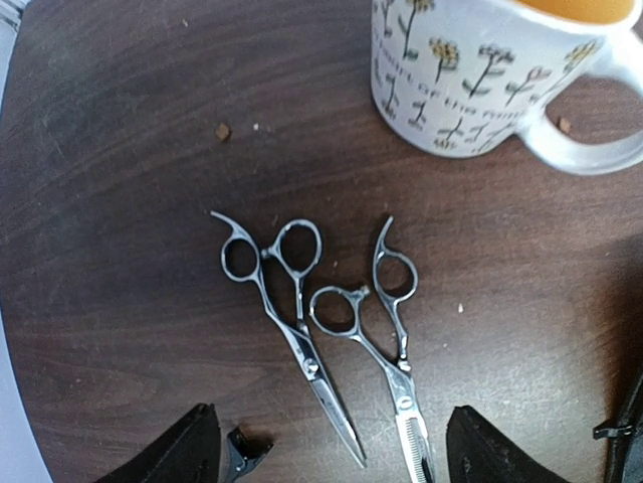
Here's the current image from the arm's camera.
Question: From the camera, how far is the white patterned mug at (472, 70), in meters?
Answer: 0.087 m, roughly.

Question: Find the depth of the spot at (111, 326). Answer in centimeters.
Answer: Roughly 18.9 cm from the viewpoint.

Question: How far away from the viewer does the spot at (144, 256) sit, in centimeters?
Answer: The camera is 18.7 cm from the spot at (144, 256).

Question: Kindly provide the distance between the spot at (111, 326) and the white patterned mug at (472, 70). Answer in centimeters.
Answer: roughly 23.8 cm

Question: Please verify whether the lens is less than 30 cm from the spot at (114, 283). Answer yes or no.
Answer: yes

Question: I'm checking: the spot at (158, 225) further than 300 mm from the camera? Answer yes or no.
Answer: no

